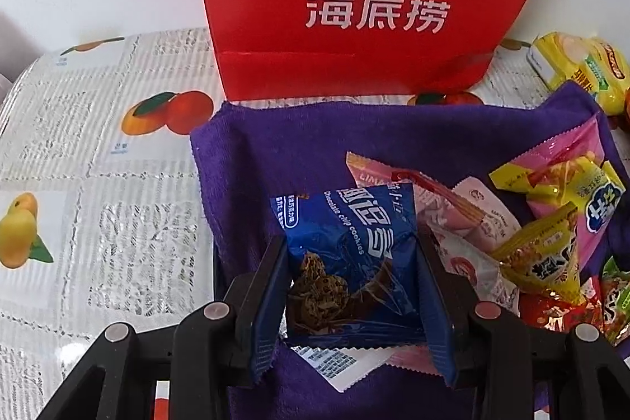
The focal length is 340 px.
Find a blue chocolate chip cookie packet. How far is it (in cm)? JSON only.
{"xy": [351, 240], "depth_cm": 10.7}
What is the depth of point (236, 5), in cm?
19.1
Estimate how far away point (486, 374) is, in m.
0.060
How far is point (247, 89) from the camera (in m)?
0.261
